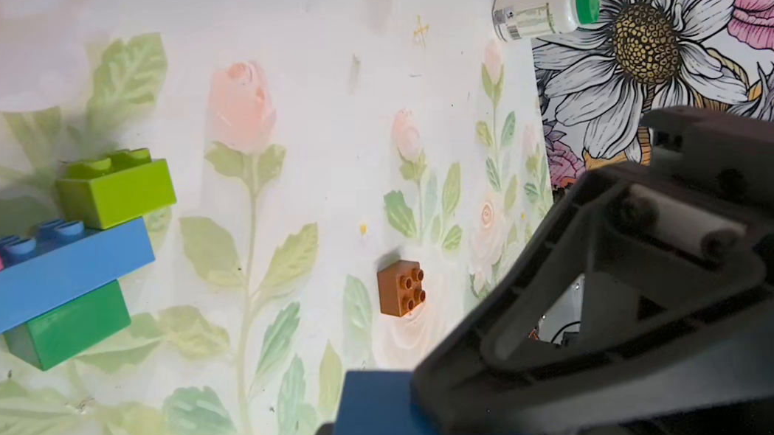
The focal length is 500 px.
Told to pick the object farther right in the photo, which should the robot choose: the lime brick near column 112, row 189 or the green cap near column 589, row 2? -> The green cap
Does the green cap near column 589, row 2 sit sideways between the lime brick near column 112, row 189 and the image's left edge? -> No
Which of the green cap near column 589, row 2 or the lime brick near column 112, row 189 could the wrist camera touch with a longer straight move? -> The green cap
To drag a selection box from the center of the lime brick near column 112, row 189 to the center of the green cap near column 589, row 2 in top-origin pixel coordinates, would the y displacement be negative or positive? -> Negative
